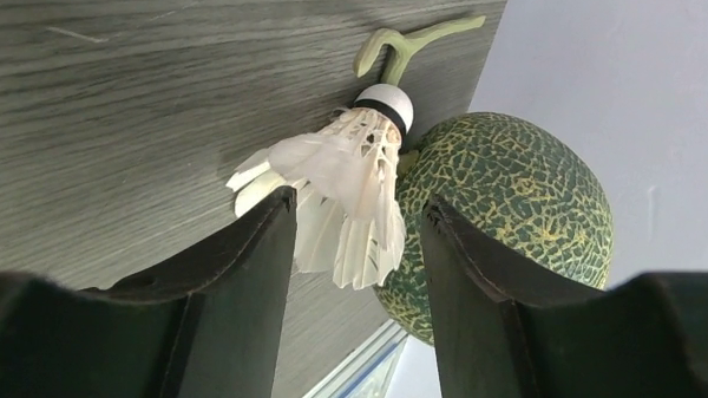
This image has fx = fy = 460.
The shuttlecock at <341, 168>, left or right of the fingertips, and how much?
0.2 inches left
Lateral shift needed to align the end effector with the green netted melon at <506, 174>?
2.4 inches right
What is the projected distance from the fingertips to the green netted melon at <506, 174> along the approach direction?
1.3 inches
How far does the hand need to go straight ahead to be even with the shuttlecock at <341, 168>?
0.5 inches
